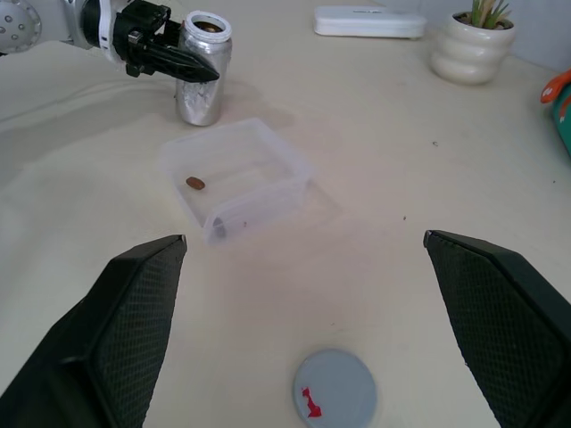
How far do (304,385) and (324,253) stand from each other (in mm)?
106

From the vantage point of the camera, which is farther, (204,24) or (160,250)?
(204,24)

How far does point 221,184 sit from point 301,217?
8.5cm

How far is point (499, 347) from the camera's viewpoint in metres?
0.069

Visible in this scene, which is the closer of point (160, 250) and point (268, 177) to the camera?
point (160, 250)

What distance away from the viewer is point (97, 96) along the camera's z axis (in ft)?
1.446

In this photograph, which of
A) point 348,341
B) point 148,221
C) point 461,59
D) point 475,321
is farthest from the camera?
point 461,59

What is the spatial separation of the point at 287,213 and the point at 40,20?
283 mm

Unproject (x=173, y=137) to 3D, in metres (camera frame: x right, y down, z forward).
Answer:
(-0.113, -0.084, 0.389)

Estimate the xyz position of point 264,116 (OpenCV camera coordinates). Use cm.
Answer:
(-1.4, -11.9, 42.8)

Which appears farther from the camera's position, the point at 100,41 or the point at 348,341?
the point at 100,41

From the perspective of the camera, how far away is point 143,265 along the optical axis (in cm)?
7.4

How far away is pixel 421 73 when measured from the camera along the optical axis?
20.99 inches

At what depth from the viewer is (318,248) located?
0.290 metres

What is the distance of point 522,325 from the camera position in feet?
0.208

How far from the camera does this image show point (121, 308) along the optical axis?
0.210 feet

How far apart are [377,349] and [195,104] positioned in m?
0.306

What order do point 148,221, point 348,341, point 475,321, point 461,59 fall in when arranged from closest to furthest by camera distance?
point 475,321 < point 348,341 < point 148,221 < point 461,59

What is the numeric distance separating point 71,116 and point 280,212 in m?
0.284

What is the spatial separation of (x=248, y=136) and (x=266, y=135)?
19 mm

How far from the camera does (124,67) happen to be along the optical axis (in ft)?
1.620

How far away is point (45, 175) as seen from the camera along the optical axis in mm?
339

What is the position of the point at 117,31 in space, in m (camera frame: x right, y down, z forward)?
(-0.150, -0.173, 0.331)
